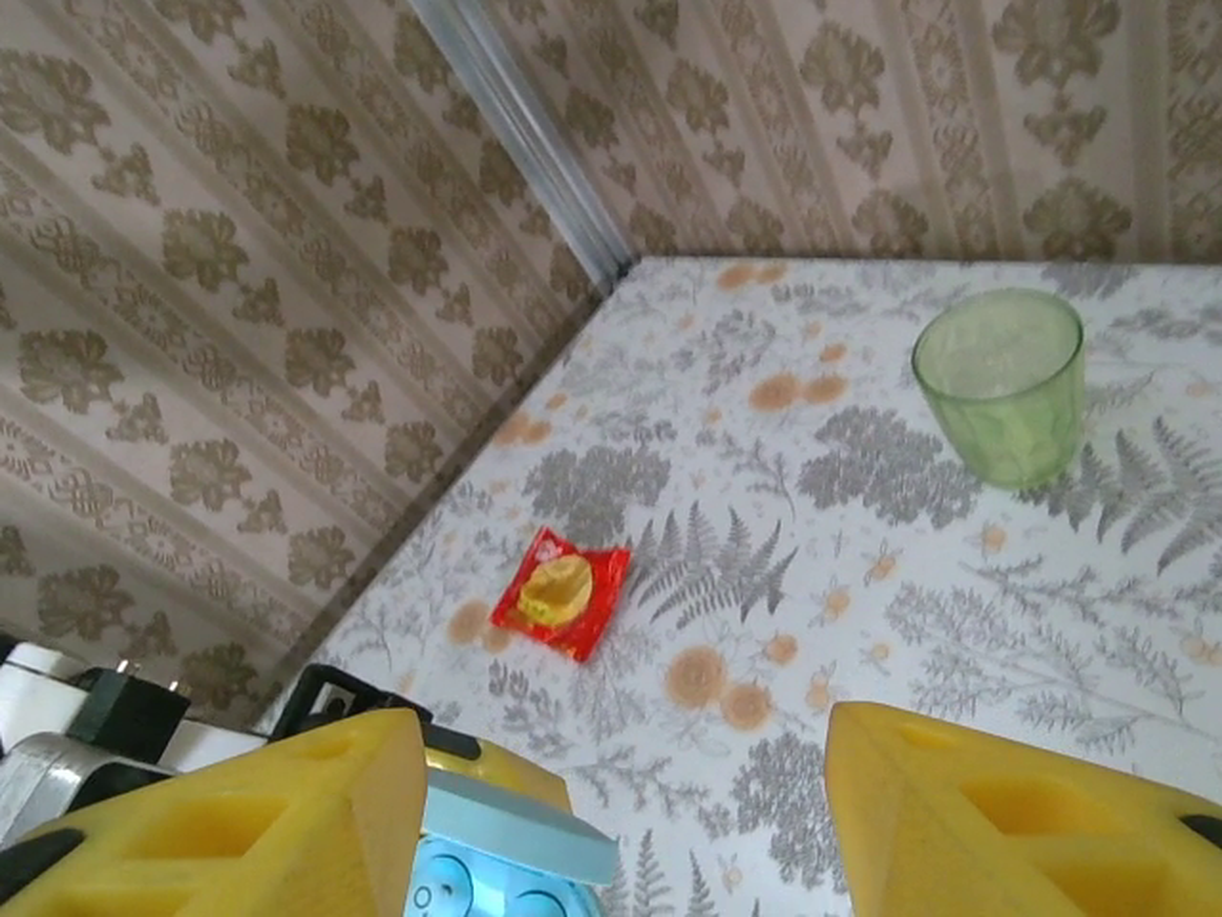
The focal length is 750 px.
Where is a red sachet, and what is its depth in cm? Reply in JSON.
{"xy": [562, 597], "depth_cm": 54.1}
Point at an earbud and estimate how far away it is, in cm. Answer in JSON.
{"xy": [440, 870], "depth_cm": 16.2}
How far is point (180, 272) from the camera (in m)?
0.617
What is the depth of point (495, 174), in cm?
79.0
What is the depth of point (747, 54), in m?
0.576
